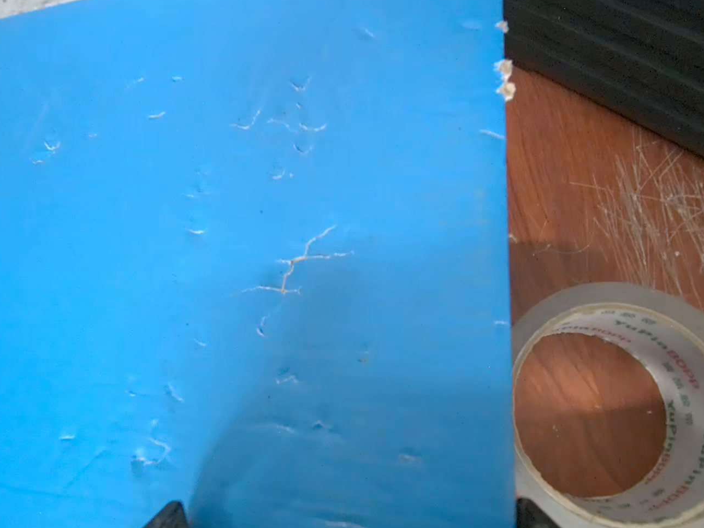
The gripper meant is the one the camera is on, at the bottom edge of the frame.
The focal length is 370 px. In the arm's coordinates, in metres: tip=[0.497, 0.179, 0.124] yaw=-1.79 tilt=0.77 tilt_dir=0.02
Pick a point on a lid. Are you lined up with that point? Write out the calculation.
Lid: at (128, 274)
Going straight down, the gripper lands at: (355, 525)
Gap right in the image ≈ -0.072 m
Gap up in the image ≈ 0.066 m
Image right, in the arm's axes = (cos(yaw), sin(yaw)) = (cos(-1.79), sin(-1.79)) = (-0.217, -0.976)
Image up, in the arm's axes = (-sin(yaw), cos(yaw)) = (0.976, -0.217)
Move = gap right * image right + gap up * image up = -0.072 * (-0.217, -0.976) + 0.066 * (0.976, -0.217) = (0.080, 0.056) m
New position = tip + move = (0.497, 0.179) + (0.080, 0.056) = (0.577, 0.235) m
Length of the move = sqrt(0.080^2 + 0.056^2) = 0.098 m
Lined up (within 0.02 m)? 0.098 >= 0.02, so no
